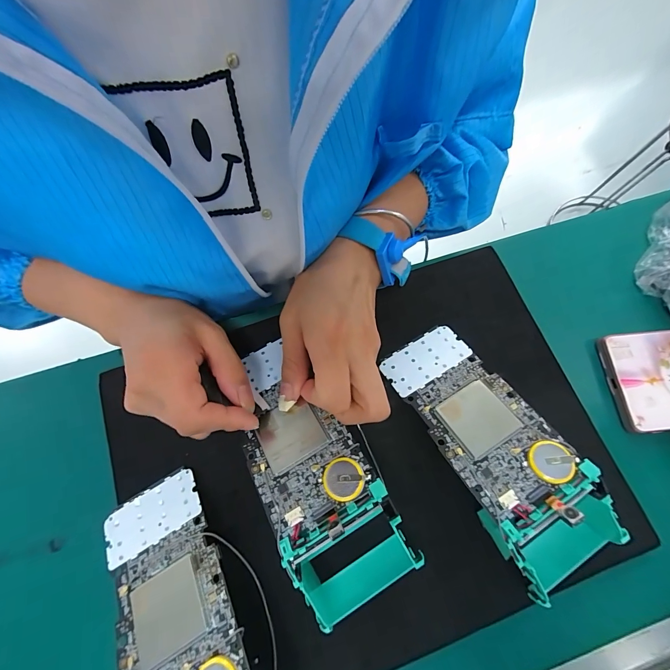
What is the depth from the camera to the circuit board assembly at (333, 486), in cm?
21.9
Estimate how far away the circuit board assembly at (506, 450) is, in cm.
22.3
